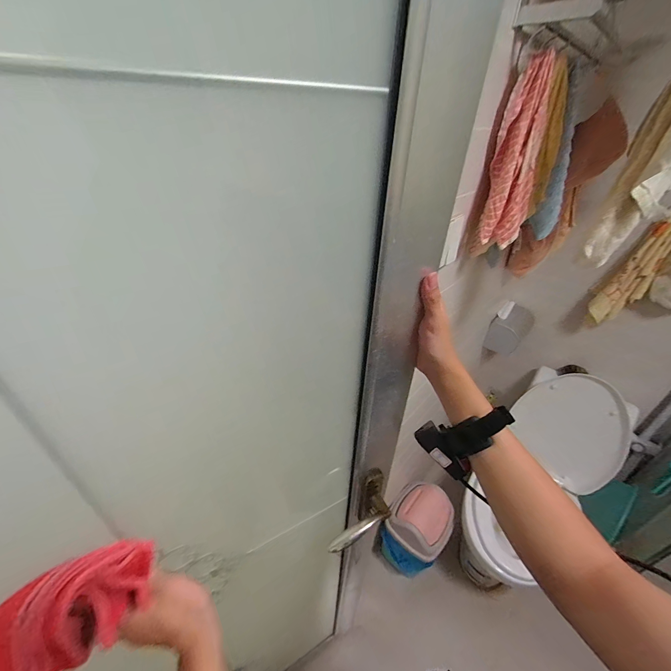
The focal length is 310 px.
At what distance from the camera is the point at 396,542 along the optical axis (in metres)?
1.157

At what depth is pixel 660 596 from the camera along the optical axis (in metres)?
0.257

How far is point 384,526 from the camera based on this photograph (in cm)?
118.3

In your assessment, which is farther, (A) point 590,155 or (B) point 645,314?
(B) point 645,314

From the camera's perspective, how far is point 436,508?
115.7cm

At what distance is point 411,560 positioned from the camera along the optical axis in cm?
113.2

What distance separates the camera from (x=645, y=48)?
0.566 m

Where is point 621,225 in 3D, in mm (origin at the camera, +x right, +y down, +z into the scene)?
(457, -176, 500)

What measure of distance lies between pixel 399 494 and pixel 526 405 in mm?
649

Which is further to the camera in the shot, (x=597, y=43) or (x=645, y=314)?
(x=645, y=314)

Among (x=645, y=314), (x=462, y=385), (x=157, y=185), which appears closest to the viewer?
(x=157, y=185)

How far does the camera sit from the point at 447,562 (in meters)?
1.241

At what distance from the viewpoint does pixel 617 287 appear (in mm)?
1008

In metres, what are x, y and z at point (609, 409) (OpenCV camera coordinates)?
(0.923, 0.250, 1.056)

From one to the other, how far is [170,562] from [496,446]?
410mm

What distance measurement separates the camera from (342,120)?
0.823 feet

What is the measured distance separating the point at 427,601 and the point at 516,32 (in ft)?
5.429

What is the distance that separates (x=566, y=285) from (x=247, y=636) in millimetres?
1619

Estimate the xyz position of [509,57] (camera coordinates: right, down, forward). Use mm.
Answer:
(276, -442, 498)

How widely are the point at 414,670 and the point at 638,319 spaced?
4.604 ft

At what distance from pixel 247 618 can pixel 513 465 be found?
47.28 inches

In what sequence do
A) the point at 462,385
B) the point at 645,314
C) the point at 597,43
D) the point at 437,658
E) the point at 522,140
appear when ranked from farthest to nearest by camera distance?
the point at 437,658, the point at 645,314, the point at 597,43, the point at 522,140, the point at 462,385

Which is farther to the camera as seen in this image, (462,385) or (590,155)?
(590,155)
